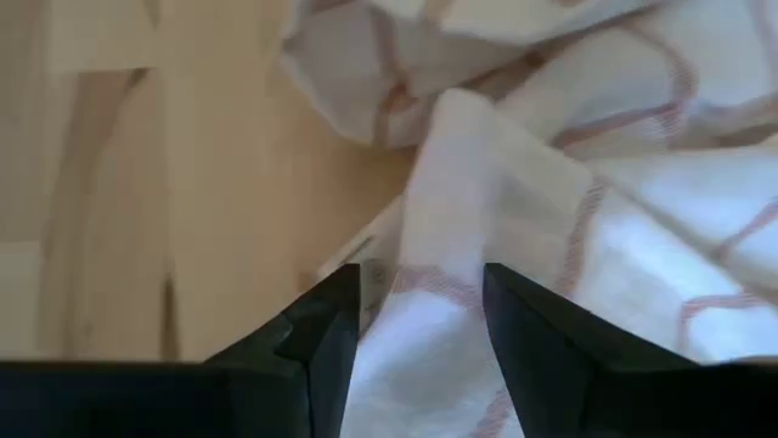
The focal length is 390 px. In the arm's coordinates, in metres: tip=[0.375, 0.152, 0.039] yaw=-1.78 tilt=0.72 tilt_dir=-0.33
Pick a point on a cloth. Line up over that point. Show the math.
Cloth: pixel (592, 178)
Where the gripper would land: (424, 286)
Error right in the image ≈ 0.046 m
Error up in the image ≈ 0.029 m
Image right, in the arm's axes = (cos(yaw), sin(yaw)) = (cos(-1.78), sin(-1.78)) = (-0.208, -0.978)
Image up, in the arm's axes = (-sin(yaw), cos(yaw)) = (0.978, -0.208)
Move = error right × image right + error up × image up = 0.046 × (-0.208, -0.978) + 0.029 × (0.978, -0.208) = (0.019, -0.051) m
Goal = tip + move = (0.375, 0.152) + (0.019, -0.051) = (0.394, 0.101) m
Length of the move = √(0.019² + (-0.051)²) = 0.054 m
Lined up before moving (within 0.02 m)? 0.054 ≥ 0.02, so no
